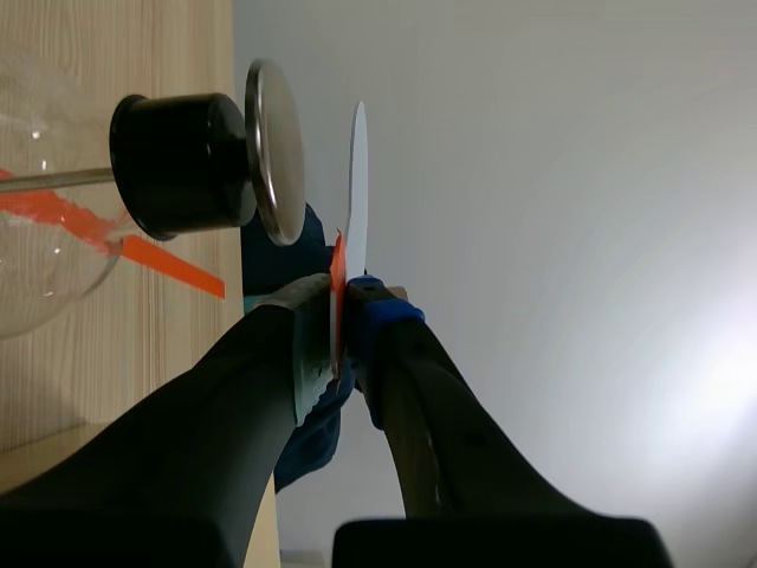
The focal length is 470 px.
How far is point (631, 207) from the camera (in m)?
1.089
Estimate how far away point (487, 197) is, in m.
1.072
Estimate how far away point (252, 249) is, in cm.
60.9
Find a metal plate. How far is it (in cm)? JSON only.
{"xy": [275, 153], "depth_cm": 12.2}
